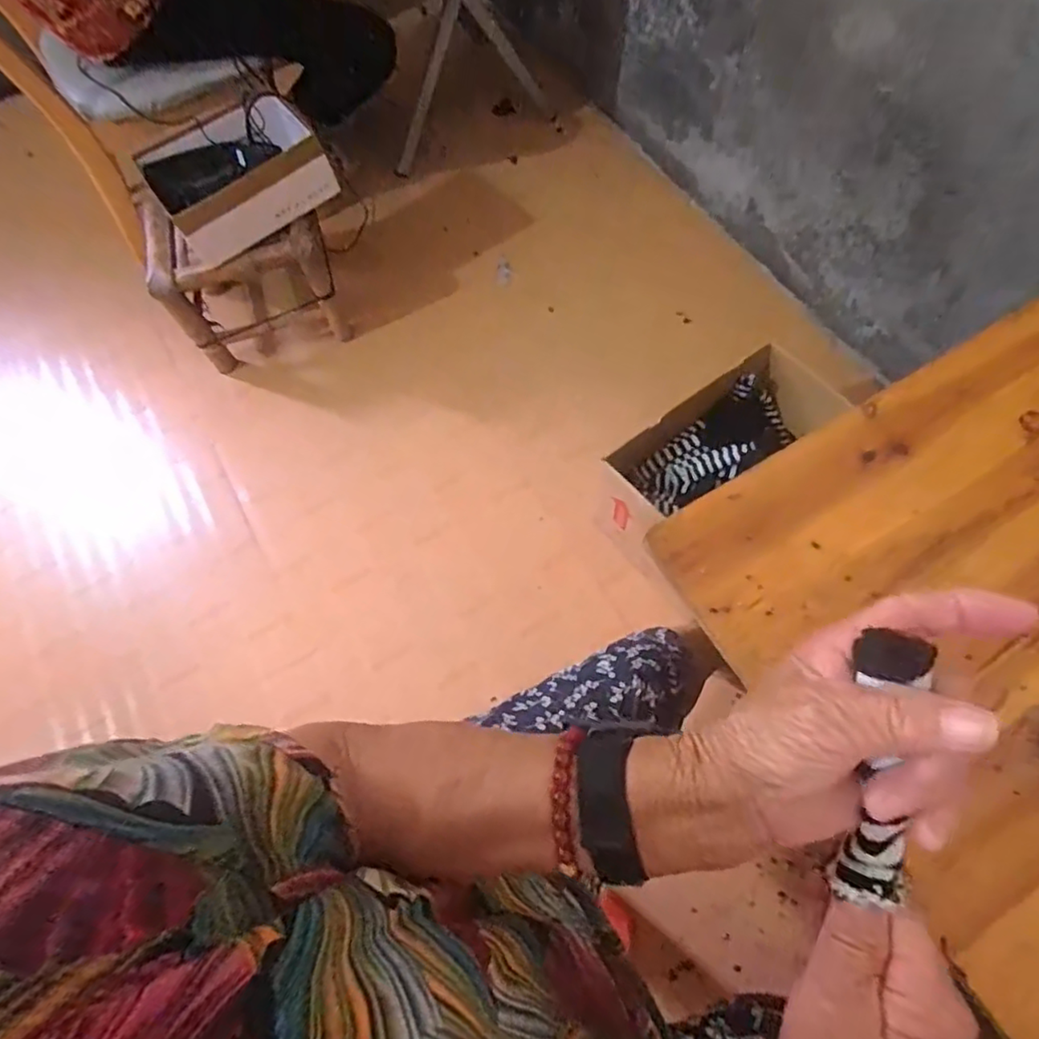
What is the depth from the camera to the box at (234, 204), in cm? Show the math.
Opposite edges: (174, 226), (323, 148)
Actual span across the view ≈ 30.3 cm
Span in pixels = √((323 - 174)² + (226 - 148)²) = 168 px
Focal length ≈ 610 px
Distance = focal length × actual span / span in pixels = 610 × 30.3 / 168 = 110.0 cm
